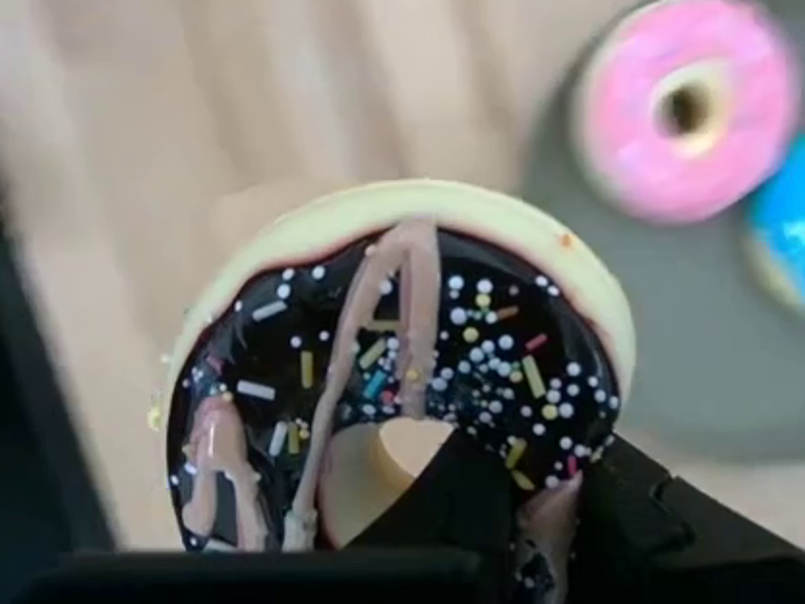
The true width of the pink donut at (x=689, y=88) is 8 centimeters.
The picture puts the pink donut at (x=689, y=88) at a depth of 22 centimeters.
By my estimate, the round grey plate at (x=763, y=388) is 26 centimeters from the camera.
